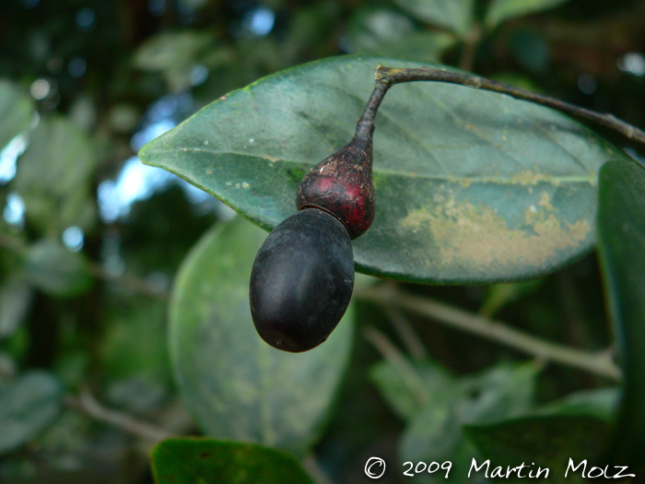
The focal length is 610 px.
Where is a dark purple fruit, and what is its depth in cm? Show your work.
Pixel: (301, 280)
Opposite edges: (283, 348), (322, 210)
Span in the image = √((322 - 283)² + (348 - 210)²) = 143 px
Actual span ≈ 1.8 cm
Distance = focal length × actual span / span in the image = 610 × 1.8 / 143 = 7.7 cm
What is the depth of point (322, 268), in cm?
7.7
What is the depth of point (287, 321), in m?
0.07
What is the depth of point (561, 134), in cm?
11.1
